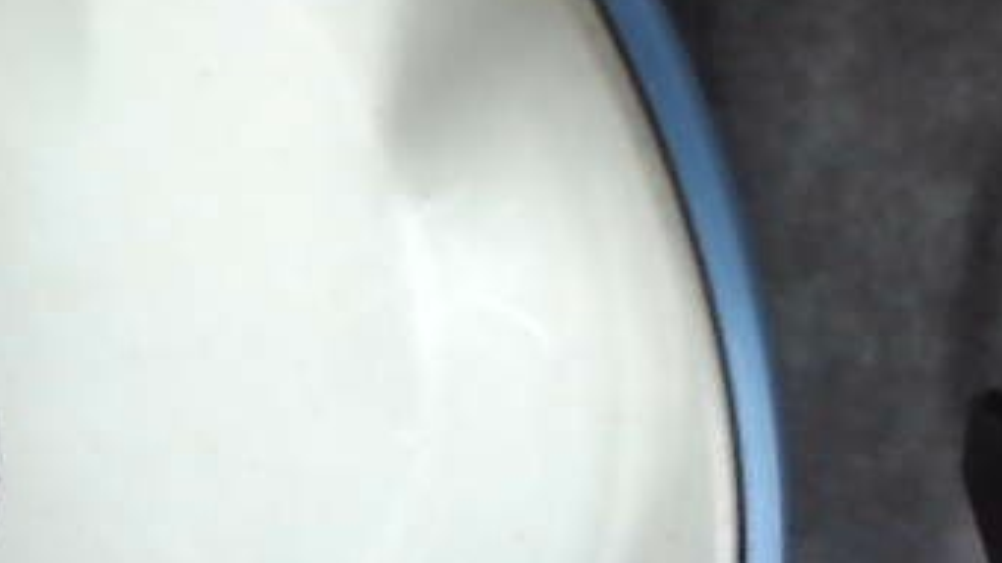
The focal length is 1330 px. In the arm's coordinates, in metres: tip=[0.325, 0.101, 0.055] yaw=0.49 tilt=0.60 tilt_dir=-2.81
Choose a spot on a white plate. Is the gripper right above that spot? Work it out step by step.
White plate: pixel (51, 19)
Where the gripper would land: (598, 356)
Gap right in the picture ≈ -0.075 m
Gap up in the picture ≈ 0.027 m
Picture right, in the arm's axes = (cos(yaw), sin(yaw)) = (cos(0.49), sin(0.49)) = (0.882, 0.471)
Picture up, in the arm's axes = (-sin(yaw), cos(yaw)) = (-0.471, 0.882)
Move = gap right × picture right + gap up × picture up = -0.075 × (0.882, 0.471) + 0.027 × (-0.471, 0.882) = (-0.079, -0.012) m
New position = tip + move = (0.325, 0.101) + (-0.079, -0.012) = (0.246, 0.089) m
Distance to move = √((-0.079)² + (-0.012)²) = 0.080 m
Lined up (within 0.02 m)? 0.080 ≥ 0.02, so no
